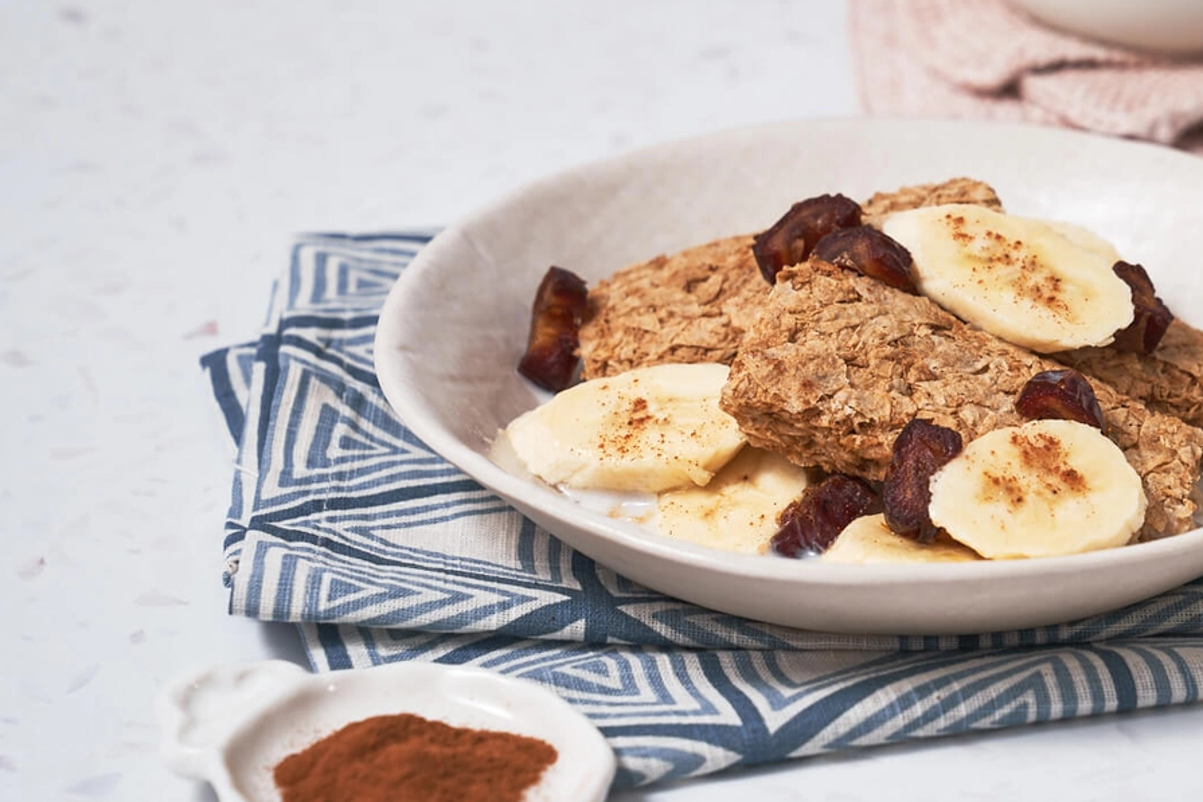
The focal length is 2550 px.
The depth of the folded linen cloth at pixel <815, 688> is 428 mm.
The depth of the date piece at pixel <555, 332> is 493 mm.
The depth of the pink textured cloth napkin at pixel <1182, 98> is 619 mm.
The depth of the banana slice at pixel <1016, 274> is 468 mm.
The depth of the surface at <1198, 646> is 438 mm.
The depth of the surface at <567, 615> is 442 mm.
